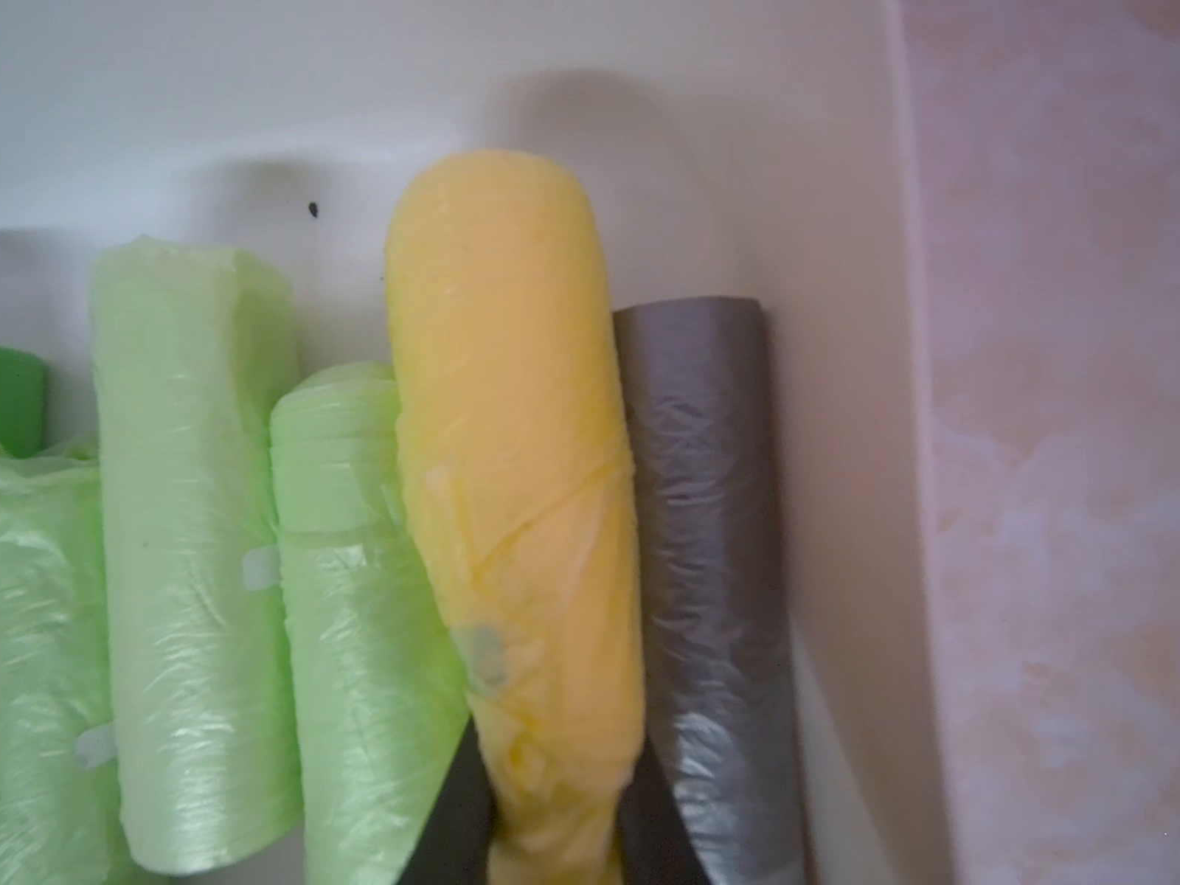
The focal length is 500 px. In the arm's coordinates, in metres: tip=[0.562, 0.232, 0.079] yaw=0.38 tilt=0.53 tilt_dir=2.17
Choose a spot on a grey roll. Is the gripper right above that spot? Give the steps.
Grey roll: at (694, 355)
Spot straight below the gripper: (540, 727)
Gap right in the image ≈ 0.031 m
Gap up in the image ≈ 0.070 m
Image right, in the arm's axes = (cos(yaw), sin(yaw)) = (cos(0.38), sin(0.38)) = (0.929, 0.371)
Image up, in the arm's axes = (-sin(yaw), cos(yaw)) = (-0.371, 0.929)
Move = gap right * image right + gap up * image up = 0.031 * (0.929, 0.371) + 0.070 * (-0.371, 0.929) = (0.003, 0.077) m
Target = tip + move = (0.562, 0.232) + (0.003, 0.077) = (0.565, 0.309) m
Length of the move = sqrt(0.003^2 + 0.077^2) = 0.077 m
Lined up (within 0.02 m)? 0.077 >= 0.02, so no
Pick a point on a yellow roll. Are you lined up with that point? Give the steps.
Yellow roll: at (512, 434)
Spot straight below the gripper: (540, 727)
Gap right in the image ≈ -0.002 m
Gap up in the image ≈ 0.051 m
Image right, in the arm's axes = (cos(yaw), sin(yaw)) = (cos(0.38), sin(0.38)) = (0.929, 0.371)
Image up, in the arm's axes = (-sin(yaw), cos(yaw)) = (-0.371, 0.929)
Move = gap right * image right + gap up * image up = -0.002 * (0.929, 0.371) + 0.051 * (-0.371, 0.929) = (-0.021, 0.047) m
Target = tip + move = (0.562, 0.232) + (-0.021, 0.047) = (0.541, 0.279) m
Length of the move = sqrt((-0.021)^2 + 0.047^2) = 0.051 m
Lined up (within 0.02 m)? 0.051 >= 0.02, so no
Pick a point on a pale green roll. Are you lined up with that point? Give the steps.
Pale green roll: at (192, 311)
Spot straight below the gripper: (540, 727)
Gap right in the image ≈ -0.082 m
Gap up in the image ≈ 0.079 m
Image right, in the arm's axes = (cos(yaw), sin(yaw)) = (cos(0.38), sin(0.38)) = (0.929, 0.371)
Image up, in the arm's axes = (-sin(yaw), cos(yaw)) = (-0.371, 0.929)
Move = gap right * image right + gap up * image up = -0.082 * (0.929, 0.371) + 0.079 * (-0.371, 0.929) = (-0.105, 0.043) m
Target = tip + move = (0.562, 0.232) + (-0.105, 0.043) = (0.457, 0.275) m
Length of the move = sqrt((-0.105)^2 + 0.043^2) = 0.113 m
Lined up (within 0.02 m)? 0.113 >= 0.02, so no
